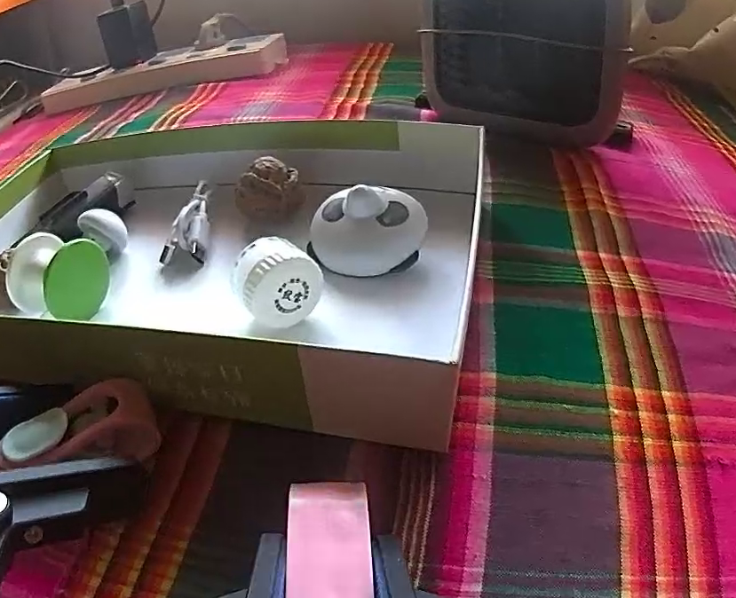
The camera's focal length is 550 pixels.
Give me the range from the camera to point (x=674, y=60). Round it.
=> It's about 44cm away.
Guess how far point (x=432, y=133) is from the lens. Round it.
=> Its depth is about 24cm.
i need the depth for point (x=558, y=145)
Round it.
=> It's about 30cm away.
